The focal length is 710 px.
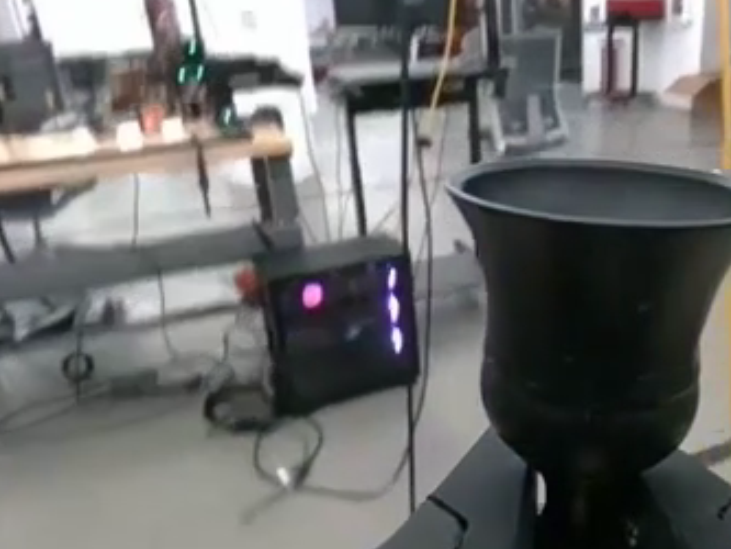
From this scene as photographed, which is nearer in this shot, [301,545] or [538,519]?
[538,519]

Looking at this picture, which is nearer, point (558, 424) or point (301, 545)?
point (558, 424)

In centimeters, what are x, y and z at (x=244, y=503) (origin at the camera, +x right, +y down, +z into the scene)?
(-31.1, 60.6, 192.1)

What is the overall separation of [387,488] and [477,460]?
1.895m

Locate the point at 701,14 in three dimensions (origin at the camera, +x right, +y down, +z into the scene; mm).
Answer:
(2735, -2137, 5526)

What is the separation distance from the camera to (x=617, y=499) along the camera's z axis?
0.076 m

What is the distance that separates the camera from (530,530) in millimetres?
67

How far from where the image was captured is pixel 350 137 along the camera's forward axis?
2.678 m

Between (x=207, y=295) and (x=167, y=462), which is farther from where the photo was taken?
(x=207, y=295)

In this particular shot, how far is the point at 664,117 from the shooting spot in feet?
18.418

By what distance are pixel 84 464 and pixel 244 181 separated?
3.510ft

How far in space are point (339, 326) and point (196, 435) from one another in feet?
1.796

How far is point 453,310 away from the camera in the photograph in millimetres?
2927

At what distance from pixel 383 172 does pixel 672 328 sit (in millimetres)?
3466

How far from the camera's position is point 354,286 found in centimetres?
227.0

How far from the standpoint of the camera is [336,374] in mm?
2341

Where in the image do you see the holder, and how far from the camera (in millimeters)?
[604, 334], 70 millimeters

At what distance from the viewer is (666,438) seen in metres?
0.074
